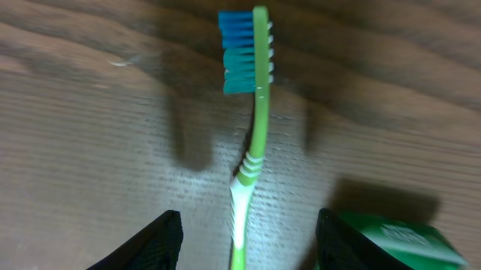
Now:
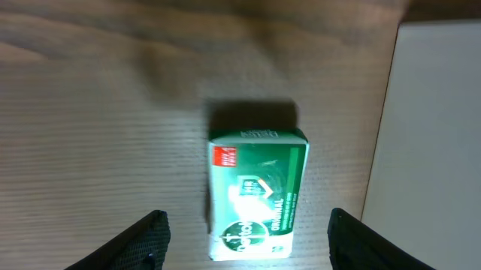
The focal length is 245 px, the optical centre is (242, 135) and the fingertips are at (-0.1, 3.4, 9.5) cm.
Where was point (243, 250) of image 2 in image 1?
out of view
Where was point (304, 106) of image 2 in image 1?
[451, 203]
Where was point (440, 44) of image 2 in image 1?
out of view
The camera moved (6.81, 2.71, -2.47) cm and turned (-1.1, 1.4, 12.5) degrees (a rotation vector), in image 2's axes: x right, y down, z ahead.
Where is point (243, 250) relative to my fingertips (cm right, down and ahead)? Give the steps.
Same point in image 1: out of view, so can't triangulate
Depth by eye ~ 15.6 cm
Right of the camera = (x - centre x) * depth / focal length = (243 - 242) * 15.6 / 245 = 0.1 cm
Down from the camera = (y - centre y) * depth / focal length = (250 - 135) * 15.6 / 245 = 7.3 cm
Offset = (right, down, depth) - fingertips = (0.1, 7.3, 15.6) - (-0.1, 3.4, 9.5) = (0.2, 3.9, 6.1) cm
If I closed now, would that point be between the fingertips? no
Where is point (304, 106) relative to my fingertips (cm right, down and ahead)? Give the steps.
Same point in image 1: (451, 203)
Lens distortion: small
With the camera's turn undone = (451, 203) rotated by (1.1, -1.4, -12.5) degrees = (449, 152)
Shift in x = 449 - 304 = 145 px
Pixels from centre = 449 - 242 = 207 px
Depth = (focal length * move right - pixels from centre * move ahead) / shift = (245 * 6.81 - 207 * (-2.47)) / 145 = (1668.45 - (-511.29)) / 145 = 2179.74 / 145 = 15.0 cm
Right of the camera = (x - centre x) * depth / focal length = (304 - 242) * 15.0 / 245 = 3.8 cm
Down from the camera = (y - centre y) * depth / focal length = (106 - 135) * 15.0 / 245 = -1.8 cm
Offset = (right, down, depth) - fingertips = (3.8, -1.8, 15.0) - (-0.1, 3.4, 9.5) = (3.9, -5.2, 5.5) cm
If I closed now, would that point be between the fingertips? no
